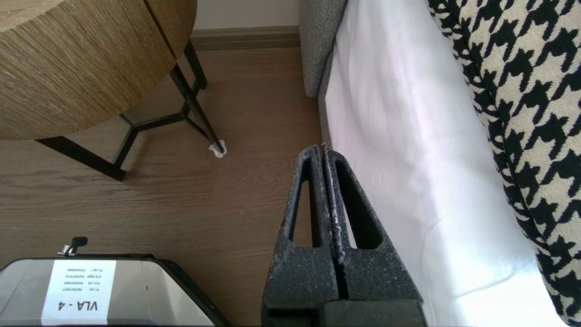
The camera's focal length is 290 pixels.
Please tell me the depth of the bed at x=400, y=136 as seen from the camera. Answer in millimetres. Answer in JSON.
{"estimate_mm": 206}
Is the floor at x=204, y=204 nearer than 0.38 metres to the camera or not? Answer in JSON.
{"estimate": false}
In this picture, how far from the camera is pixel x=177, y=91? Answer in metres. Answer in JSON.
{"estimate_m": 0.834}
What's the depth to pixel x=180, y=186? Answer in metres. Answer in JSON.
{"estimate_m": 0.759}
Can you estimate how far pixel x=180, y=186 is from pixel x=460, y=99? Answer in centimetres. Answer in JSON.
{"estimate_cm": 70.5}
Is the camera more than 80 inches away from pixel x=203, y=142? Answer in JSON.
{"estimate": false}
